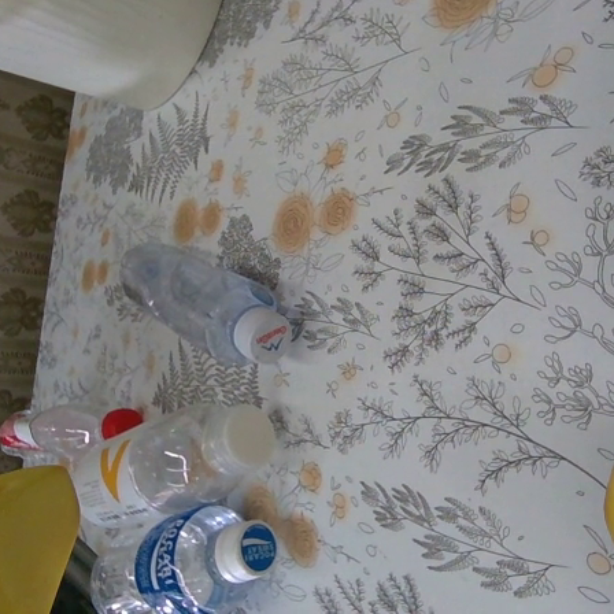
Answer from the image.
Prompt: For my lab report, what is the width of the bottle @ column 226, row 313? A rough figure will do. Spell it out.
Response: Fifty-one millimetres

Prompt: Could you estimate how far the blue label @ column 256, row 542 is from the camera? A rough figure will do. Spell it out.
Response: Two hundred ninety-nine millimetres

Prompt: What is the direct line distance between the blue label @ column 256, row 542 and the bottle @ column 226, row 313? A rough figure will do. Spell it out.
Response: One hundred thirty-two millimetres

